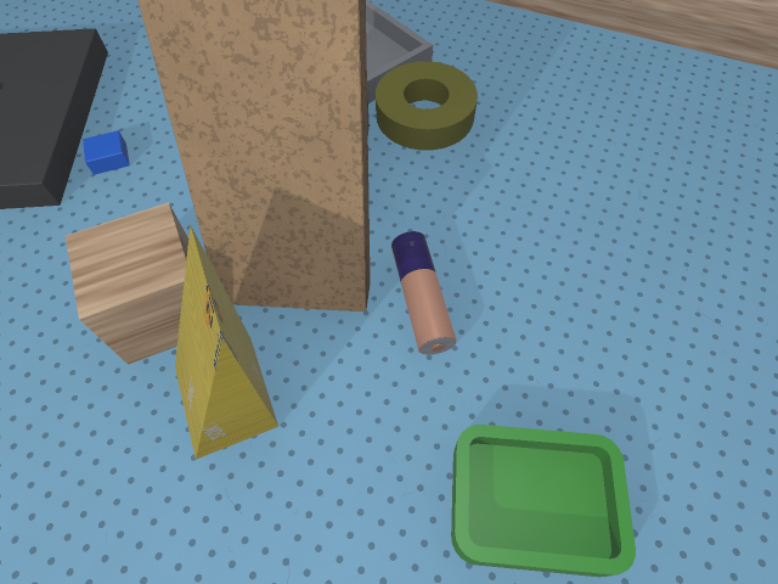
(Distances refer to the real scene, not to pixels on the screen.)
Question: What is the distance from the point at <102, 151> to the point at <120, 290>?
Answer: Roughly 15.3 centimeters.

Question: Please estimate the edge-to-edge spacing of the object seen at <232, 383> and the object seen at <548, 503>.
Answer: Roughly 8.9 centimeters.

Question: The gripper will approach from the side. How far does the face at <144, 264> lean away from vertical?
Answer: Roughly 90°.

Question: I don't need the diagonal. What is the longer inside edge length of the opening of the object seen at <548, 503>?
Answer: Roughly 6.5 centimeters.

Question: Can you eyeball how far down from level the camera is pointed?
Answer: Roughly 59°.

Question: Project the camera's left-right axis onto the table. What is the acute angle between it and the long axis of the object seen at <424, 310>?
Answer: Roughly 78°.

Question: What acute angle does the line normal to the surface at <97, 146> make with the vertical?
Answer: Roughly 0°.

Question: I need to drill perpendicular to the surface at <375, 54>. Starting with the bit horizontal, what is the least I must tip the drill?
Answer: Roughly 90°.

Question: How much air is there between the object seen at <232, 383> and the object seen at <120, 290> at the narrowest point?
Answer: Roughly 1.2 centimeters.

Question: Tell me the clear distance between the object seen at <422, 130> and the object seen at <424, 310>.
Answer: Roughly 8.5 centimeters.

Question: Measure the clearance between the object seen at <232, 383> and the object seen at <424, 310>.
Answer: Roughly 8.1 centimeters.

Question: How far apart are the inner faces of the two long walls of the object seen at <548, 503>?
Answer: Roughly 4.7 centimeters.

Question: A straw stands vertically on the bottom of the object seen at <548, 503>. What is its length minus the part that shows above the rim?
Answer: Roughly 1.2 centimeters.

